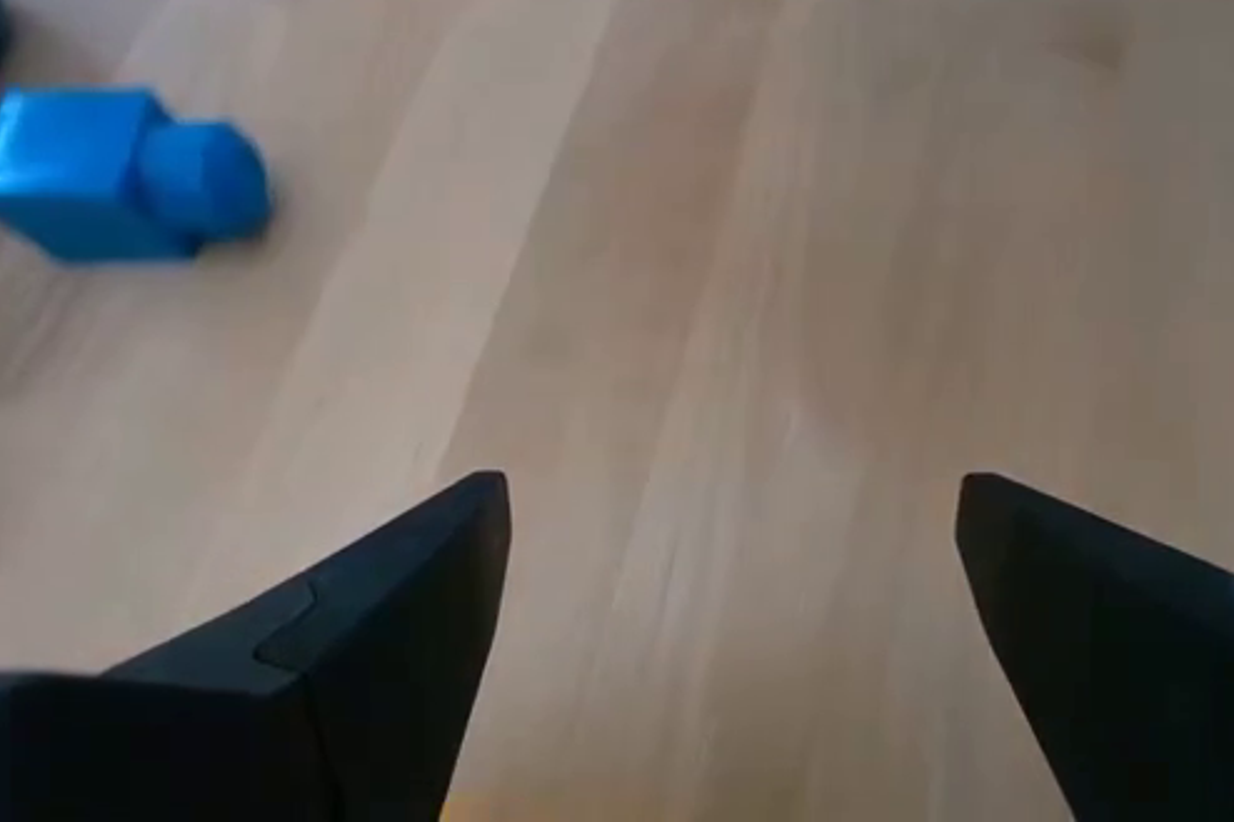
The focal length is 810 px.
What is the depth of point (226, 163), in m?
0.194
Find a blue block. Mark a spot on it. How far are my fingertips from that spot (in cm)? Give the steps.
Where the fingertips would meet: at (731, 522), depth: about 11.0 cm
Blue block: at (118, 183), depth: about 18.6 cm
Forward = object depth - fingertip depth = 18.6 - 11.0 = 7.6 cm
Right of the fingertips: about -13.5 cm
Down from the fingertips: about -6.5 cm
Total distance = sqrt(forward^2 + right^2 + down^2) = sqrt(7.6^2 + (-13.5)^2 + (-6.5)^2) = 16.8 cm
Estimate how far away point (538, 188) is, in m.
0.214
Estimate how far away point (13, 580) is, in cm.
18.2
